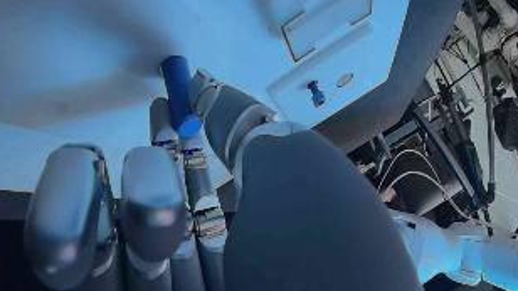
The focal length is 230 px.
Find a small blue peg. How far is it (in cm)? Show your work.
Location: (177, 93)
Opposite edges: (171, 56), (189, 134)
Span in the image = √((189 − 171)² + (134 − 56)²) = 80 px
Physical span ≈ 4.2 cm
Distance = focal length × physical span ÷ span in the image = 230 × 4.2 ÷ 80 = 12.1 cm
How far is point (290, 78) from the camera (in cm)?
20.3
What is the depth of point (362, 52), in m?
0.209
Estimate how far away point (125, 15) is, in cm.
9.6
